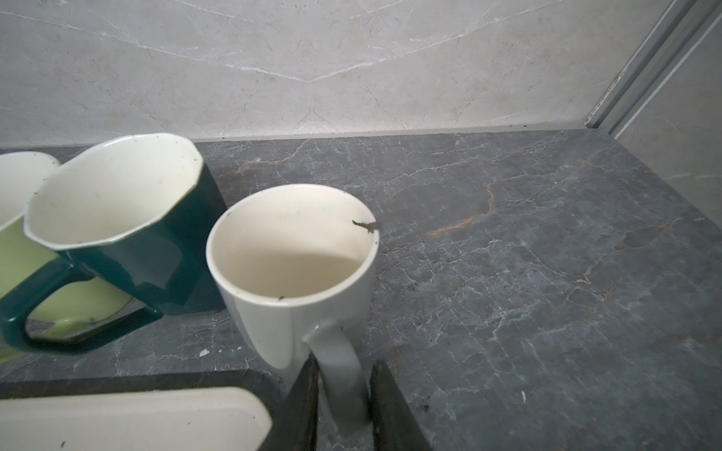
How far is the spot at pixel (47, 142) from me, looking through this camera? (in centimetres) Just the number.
37.0
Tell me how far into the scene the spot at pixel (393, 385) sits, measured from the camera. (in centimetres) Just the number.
7.8
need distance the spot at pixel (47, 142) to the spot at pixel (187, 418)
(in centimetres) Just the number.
45.8
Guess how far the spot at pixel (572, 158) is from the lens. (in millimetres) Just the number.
331
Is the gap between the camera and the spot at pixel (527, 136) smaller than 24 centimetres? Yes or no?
no
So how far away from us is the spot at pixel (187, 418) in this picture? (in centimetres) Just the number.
16.3
